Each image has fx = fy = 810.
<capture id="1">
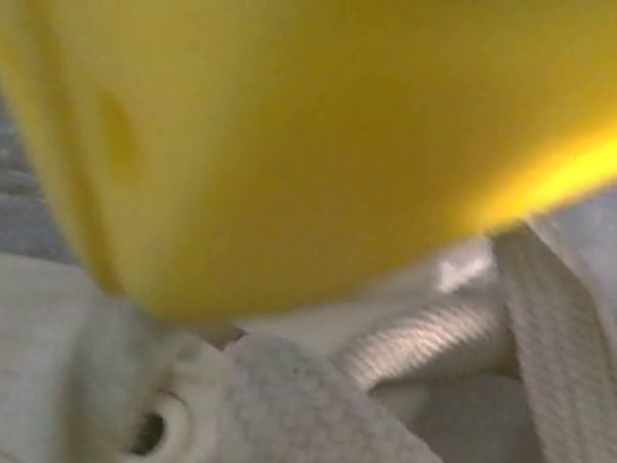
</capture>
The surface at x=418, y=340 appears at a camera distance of ten centimetres.
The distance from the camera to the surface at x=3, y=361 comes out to twelve centimetres.
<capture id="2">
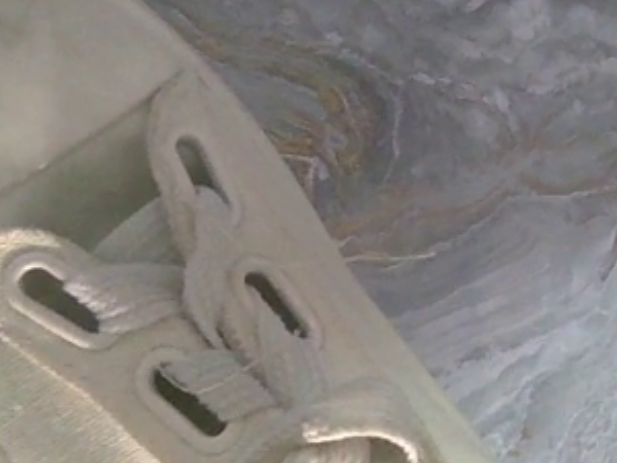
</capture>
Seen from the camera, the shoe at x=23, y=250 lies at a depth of sixteen centimetres.
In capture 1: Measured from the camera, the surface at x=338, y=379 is eight centimetres away.
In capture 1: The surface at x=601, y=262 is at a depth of nineteen centimetres.
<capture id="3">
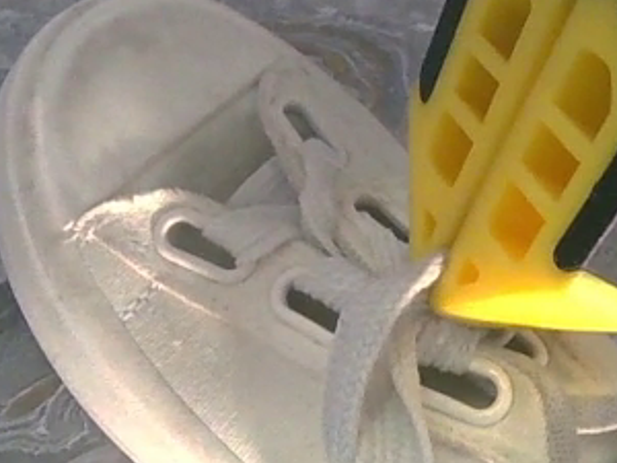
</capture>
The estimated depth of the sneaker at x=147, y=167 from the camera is nineteen centimetres.
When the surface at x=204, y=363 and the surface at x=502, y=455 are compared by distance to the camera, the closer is the surface at x=502, y=455.
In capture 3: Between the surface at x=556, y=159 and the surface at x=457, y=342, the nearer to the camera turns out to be the surface at x=556, y=159.
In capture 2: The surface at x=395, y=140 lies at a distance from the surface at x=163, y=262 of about eleven centimetres.
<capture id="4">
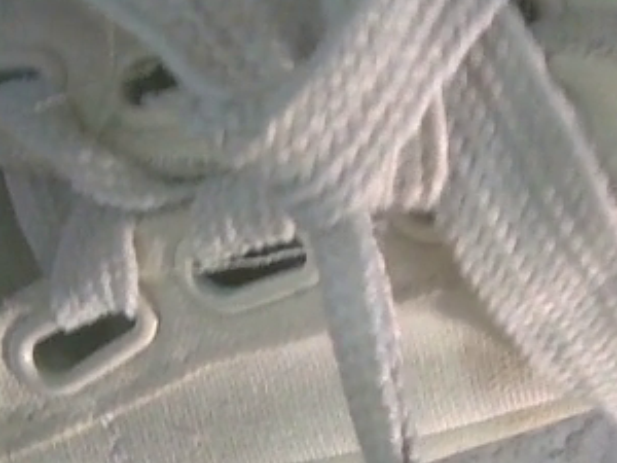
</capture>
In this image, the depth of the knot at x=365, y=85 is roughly seven centimetres.
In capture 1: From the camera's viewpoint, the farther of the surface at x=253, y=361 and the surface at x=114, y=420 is the surface at x=114, y=420.
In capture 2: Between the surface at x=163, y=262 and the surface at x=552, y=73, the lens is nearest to the surface at x=163, y=262.
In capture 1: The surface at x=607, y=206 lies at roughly twenty centimetres from the camera.
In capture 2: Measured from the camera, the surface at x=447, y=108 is twenty-seven centimetres away.
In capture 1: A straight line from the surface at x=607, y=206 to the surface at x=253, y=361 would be fifteen centimetres long.
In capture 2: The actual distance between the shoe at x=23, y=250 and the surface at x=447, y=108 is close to sixteen centimetres.
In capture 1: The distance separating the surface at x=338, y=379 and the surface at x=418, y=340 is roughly three centimetres.
